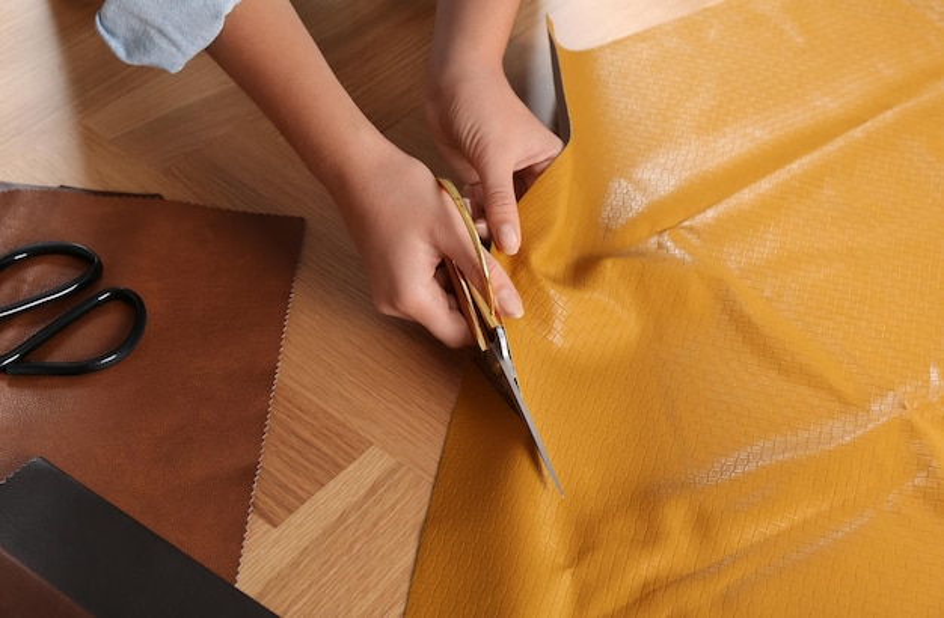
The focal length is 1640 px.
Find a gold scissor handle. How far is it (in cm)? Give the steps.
Location: (463, 284)
Endpoints: (451, 181), (486, 348)
Apparent size = √((486 − 451)² + (348 − 181)²) = 171 px
Physical size ≈ 9.9 cm
Distance = focal length × physical size ÷ apparent size = 1640 × 9.9 ÷ 171 = 94.9 cm
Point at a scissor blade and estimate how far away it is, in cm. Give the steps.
Location: (528, 418)
Endpoints: (501, 357), (563, 496)
Apparent size = √((563 − 501)² + (496 − 357)²) = 152 px
Physical size ≈ 8.5 cm
Distance = focal length × physical size ÷ apparent size = 1640 × 8.5 ÷ 152 = 91.7 cm
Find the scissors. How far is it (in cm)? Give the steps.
Location: (489, 329)
Endpoints: (438, 178), (561, 495)
Apparent size = √((561 − 438)² + (495 − 178)²) = 340 px
Physical size ≈ 19.5 cm
Distance = focal length × physical size ÷ apparent size = 1640 × 19.5 ÷ 340 = 94.1 cm
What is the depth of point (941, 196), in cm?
108.6
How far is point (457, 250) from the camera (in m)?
0.96
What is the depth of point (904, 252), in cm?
105.3
